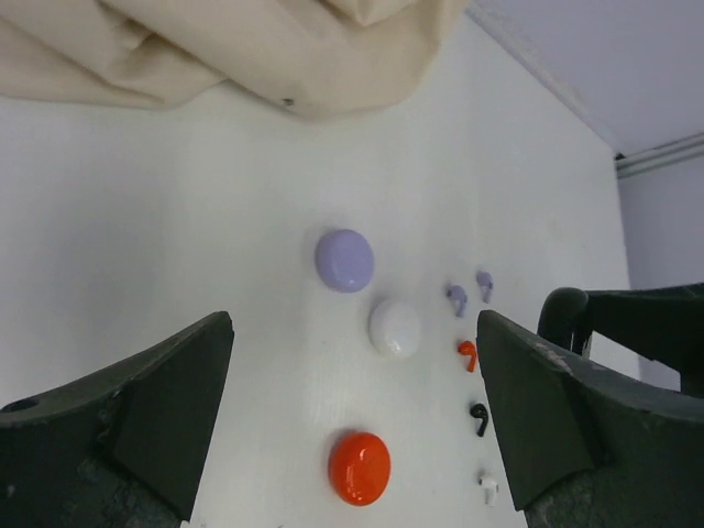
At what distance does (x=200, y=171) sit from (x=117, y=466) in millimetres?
230

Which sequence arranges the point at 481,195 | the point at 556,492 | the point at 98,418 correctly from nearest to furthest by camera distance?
the point at 98,418 < the point at 556,492 < the point at 481,195

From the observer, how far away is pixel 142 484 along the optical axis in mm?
85

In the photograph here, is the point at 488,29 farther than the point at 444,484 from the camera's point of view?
Yes

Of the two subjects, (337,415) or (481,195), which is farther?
(481,195)

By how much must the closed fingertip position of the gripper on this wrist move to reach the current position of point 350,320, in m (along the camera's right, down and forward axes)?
(-0.004, 0.026, 0.187)

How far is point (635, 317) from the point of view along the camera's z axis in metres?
0.212

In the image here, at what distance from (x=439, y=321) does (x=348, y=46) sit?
0.251m

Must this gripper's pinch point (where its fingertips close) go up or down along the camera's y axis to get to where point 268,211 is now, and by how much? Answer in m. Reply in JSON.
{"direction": "up", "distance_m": 0.055}

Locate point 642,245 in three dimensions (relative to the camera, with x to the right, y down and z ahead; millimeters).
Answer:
(547, -33, 818)

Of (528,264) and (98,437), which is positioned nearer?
(98,437)

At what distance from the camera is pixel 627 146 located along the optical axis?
32.58 inches

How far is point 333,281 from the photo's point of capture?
1.038 ft

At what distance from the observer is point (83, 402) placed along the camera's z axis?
7.4 cm

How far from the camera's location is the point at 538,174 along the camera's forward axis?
1.964 feet

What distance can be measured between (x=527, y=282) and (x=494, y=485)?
23.8cm

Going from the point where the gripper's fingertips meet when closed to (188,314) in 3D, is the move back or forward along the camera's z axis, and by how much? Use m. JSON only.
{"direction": "forward", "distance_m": 0.106}

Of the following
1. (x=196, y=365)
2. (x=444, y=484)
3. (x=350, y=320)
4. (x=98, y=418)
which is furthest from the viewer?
(x=444, y=484)

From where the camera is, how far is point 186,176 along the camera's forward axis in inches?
10.60

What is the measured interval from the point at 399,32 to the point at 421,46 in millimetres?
24

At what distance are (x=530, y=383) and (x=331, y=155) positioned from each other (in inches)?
11.12

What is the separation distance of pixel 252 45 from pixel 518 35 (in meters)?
0.456

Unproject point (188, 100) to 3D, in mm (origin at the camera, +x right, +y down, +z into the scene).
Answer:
(-111, -106, 278)

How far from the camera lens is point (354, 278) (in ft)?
1.061

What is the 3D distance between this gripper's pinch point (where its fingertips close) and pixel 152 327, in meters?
0.148

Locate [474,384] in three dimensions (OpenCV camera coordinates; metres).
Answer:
(0.115, 0.121, 0.425)

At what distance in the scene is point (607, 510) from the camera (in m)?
0.074
